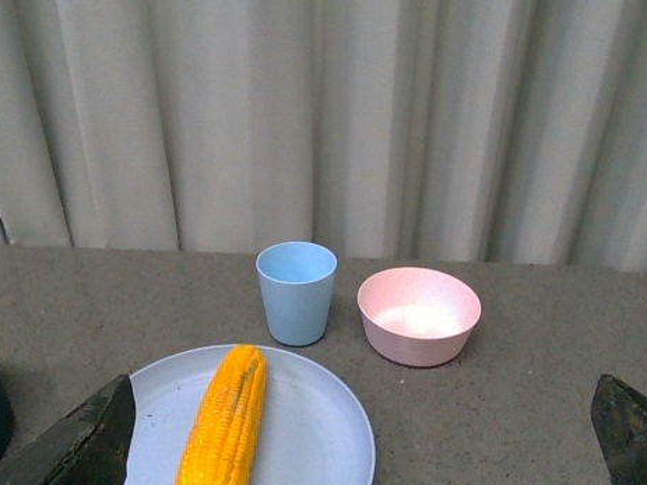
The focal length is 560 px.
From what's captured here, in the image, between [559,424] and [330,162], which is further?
[330,162]

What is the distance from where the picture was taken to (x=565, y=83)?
0.624m

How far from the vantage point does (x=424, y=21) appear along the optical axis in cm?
61.4

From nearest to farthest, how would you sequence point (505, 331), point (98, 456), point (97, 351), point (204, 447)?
1. point (98, 456)
2. point (204, 447)
3. point (97, 351)
4. point (505, 331)

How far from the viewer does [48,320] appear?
584 millimetres

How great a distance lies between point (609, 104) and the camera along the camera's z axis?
636 mm

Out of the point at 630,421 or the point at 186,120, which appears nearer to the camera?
the point at 630,421

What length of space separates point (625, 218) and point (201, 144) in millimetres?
525

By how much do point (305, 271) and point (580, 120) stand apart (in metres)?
0.354

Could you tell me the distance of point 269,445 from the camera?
43.5cm

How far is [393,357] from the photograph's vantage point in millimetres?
527

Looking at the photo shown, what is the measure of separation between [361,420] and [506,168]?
1.321 feet

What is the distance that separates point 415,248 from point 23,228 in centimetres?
51.6

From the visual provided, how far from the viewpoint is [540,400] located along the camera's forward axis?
49.4 centimetres

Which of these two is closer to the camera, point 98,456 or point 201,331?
point 98,456

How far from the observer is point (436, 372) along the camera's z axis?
0.525 m

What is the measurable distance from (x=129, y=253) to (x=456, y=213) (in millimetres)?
422

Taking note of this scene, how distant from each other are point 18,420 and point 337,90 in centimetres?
46.4

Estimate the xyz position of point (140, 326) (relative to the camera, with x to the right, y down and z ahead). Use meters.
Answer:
(-0.193, 0.089, 0.579)

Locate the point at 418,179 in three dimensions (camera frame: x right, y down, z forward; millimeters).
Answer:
(120, -79, 711)

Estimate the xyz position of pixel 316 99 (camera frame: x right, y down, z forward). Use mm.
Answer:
(-8, -164, 649)

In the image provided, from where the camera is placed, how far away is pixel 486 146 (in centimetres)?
65.2

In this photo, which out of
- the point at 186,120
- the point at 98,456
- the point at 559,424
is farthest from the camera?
the point at 186,120
